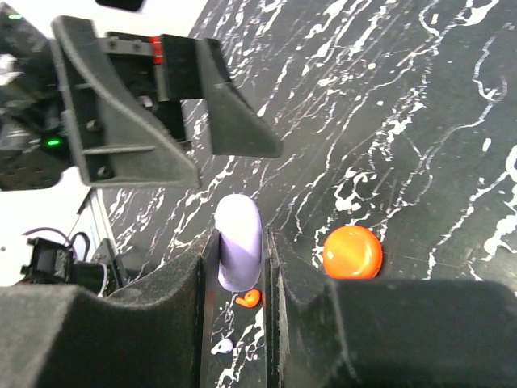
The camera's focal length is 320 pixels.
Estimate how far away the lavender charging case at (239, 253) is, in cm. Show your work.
Actual span ~ 4.7 cm
Endpoints: (236, 194), (242, 291)
Span in the image = sqrt((242 - 236)**2 + (291 - 194)**2) = 97 px
Distance = focal length * actual span / span in the image = 320 * 4.7 / 97 = 15.5 cm
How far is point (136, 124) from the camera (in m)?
0.182
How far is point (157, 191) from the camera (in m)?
0.554
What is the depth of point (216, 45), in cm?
27.2
